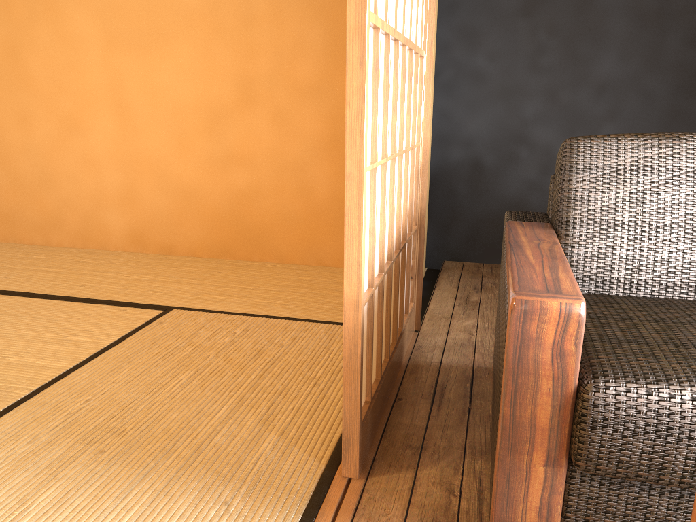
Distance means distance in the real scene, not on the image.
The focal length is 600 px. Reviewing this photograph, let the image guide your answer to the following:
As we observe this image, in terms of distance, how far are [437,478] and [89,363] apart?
1.23 m

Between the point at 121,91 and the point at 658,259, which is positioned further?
the point at 121,91

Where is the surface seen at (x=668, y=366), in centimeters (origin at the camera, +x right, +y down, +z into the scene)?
(55, 16, 103)

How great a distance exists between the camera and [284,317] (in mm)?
2431

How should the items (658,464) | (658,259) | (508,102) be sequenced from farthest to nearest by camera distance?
(508,102)
(658,259)
(658,464)

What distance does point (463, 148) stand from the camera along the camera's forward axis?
3177mm

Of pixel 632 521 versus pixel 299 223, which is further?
pixel 299 223

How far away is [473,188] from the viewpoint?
10.6 ft

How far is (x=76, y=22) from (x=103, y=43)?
0.18 meters

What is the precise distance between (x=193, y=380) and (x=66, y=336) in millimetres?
644

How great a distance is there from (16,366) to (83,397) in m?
0.38

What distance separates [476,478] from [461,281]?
165 centimetres

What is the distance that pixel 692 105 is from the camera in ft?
9.44

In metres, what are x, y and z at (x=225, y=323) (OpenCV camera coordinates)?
(-0.48, 0.20, 2.36)

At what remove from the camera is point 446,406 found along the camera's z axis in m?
1.73

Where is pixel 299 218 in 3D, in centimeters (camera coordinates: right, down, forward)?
(-26, -29, 317)

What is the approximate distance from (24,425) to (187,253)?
1.85 m

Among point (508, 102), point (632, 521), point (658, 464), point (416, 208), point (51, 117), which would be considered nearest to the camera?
point (658, 464)

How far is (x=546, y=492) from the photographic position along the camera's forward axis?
108 centimetres

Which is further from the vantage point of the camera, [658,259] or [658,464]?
[658,259]

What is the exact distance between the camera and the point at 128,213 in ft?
11.2

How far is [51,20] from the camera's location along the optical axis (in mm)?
3210

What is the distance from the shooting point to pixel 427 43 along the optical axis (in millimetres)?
2026
